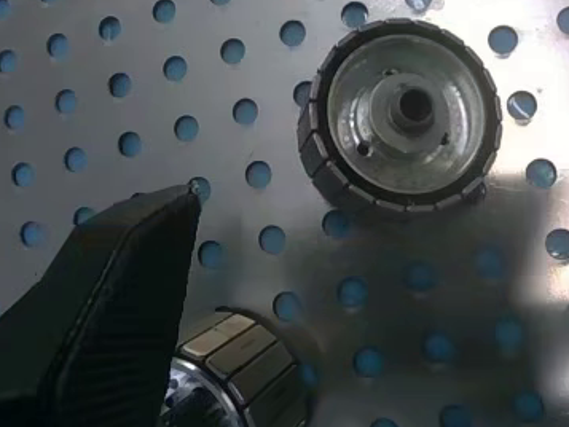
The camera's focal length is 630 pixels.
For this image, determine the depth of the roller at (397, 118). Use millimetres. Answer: 109 millimetres
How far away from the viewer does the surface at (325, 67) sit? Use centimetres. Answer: 11.2 centimetres
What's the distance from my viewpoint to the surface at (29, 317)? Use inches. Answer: 2.7 inches
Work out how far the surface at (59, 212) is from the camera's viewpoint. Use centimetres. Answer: 15.3 centimetres
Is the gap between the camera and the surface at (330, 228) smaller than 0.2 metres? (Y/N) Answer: Y
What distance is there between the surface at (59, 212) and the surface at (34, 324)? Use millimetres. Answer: 90 millimetres
